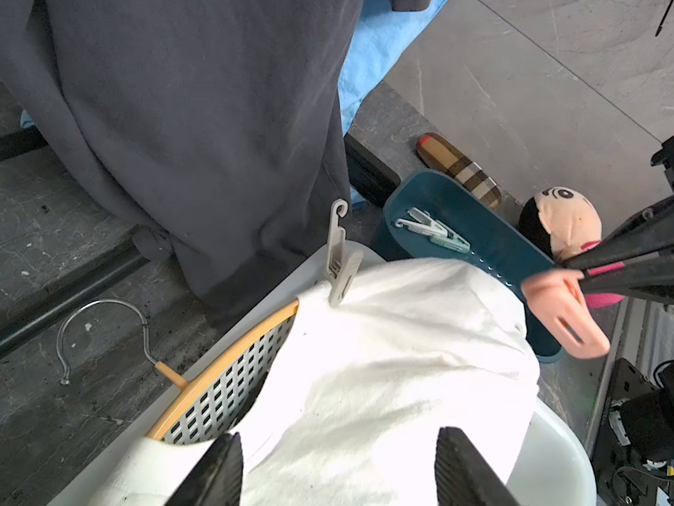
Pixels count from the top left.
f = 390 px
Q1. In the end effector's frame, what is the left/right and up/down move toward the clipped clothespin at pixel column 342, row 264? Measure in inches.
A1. right: 0.1 in and down: 2.3 in

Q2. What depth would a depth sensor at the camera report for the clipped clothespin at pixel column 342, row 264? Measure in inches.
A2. about 11.2 in

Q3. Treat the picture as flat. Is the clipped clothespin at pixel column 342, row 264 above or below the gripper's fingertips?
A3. above

